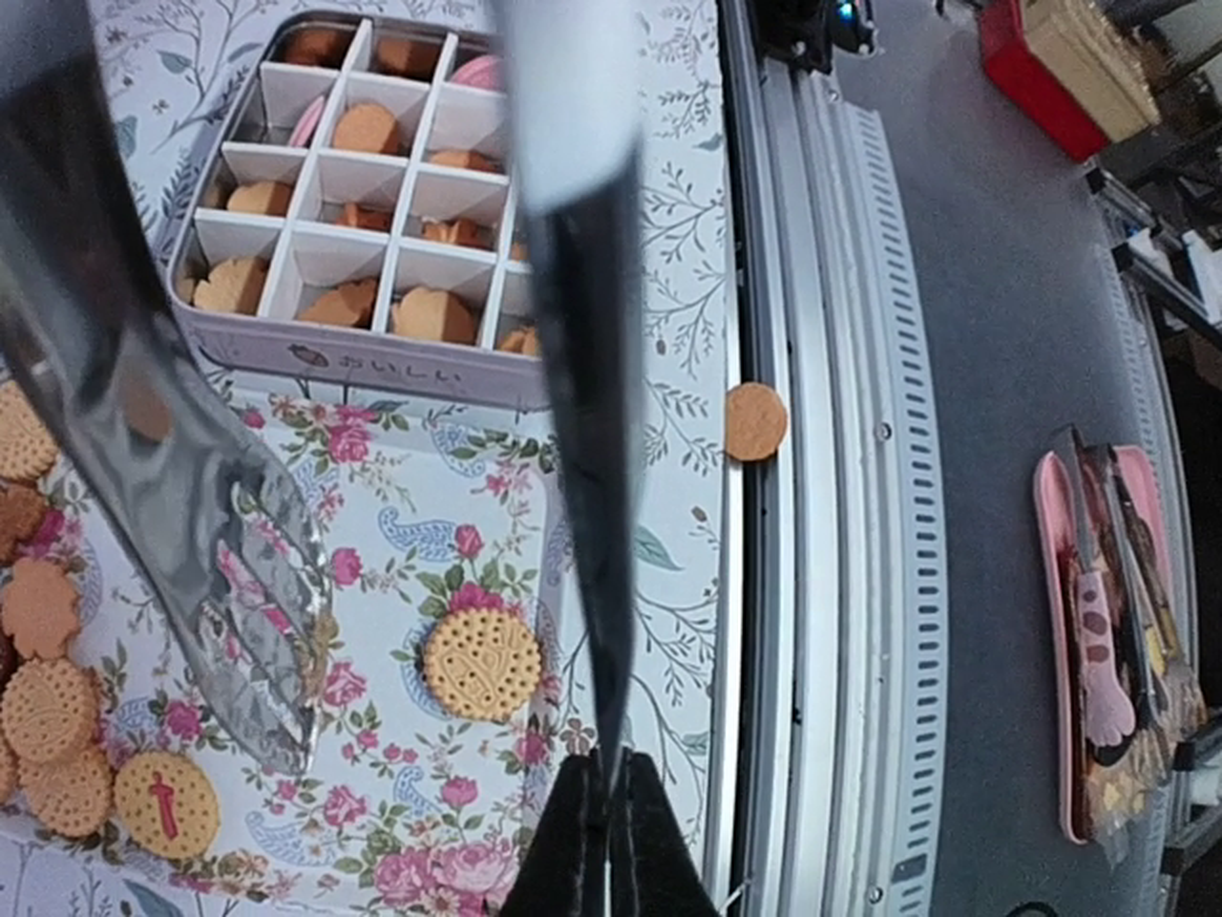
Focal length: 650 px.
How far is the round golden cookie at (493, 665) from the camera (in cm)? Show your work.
Actual size ≈ 4.8 cm
Edge pixels: (424, 665), (541, 665)
Size in the image = 541 - 424 = 117 px
Depth = focal length * actual size / size in the image = 650 * 4.8 / 117 = 26.7 cm
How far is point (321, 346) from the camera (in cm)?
23.7
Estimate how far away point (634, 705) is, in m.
0.284
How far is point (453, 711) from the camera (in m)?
0.247
